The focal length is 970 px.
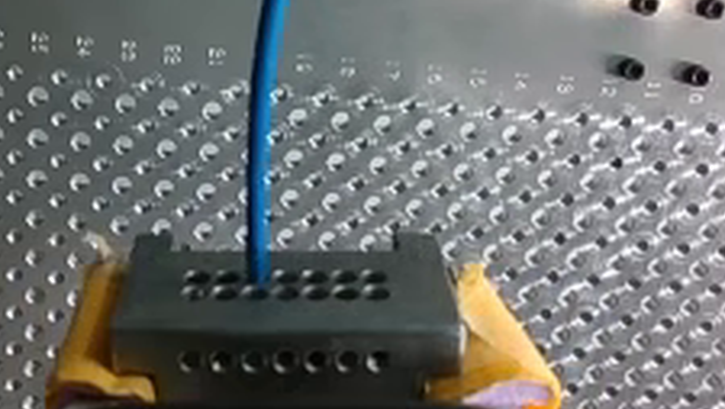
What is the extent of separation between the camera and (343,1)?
16.89 inches

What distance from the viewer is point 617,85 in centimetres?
45.5

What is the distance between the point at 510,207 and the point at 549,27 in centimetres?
8.7

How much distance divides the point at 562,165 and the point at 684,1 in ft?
0.295

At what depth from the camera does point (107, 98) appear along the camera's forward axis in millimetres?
434

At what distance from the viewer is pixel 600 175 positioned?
0.470 m

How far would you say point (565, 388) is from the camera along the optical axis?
51.0cm

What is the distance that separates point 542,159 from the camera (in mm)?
464

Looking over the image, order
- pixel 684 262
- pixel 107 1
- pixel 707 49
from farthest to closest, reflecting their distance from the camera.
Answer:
1. pixel 684 262
2. pixel 707 49
3. pixel 107 1

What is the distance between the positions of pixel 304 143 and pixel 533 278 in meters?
0.132

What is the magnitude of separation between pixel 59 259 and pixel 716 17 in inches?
12.63

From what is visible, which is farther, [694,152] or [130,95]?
[694,152]

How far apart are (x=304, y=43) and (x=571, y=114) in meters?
0.128

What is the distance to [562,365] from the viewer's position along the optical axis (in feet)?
1.655

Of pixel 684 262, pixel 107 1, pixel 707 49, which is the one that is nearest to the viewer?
pixel 107 1

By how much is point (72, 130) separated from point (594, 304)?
0.266 meters

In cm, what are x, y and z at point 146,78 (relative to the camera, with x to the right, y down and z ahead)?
(-9.8, -5.7, 43.3)

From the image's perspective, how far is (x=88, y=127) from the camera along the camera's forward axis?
0.437 metres

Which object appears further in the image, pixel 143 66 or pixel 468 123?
pixel 468 123

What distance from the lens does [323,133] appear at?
1.477 feet

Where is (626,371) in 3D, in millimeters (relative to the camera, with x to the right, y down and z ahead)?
(132, 84, 509)

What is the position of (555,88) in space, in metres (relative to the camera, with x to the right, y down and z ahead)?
(0.088, -0.053, 0.453)
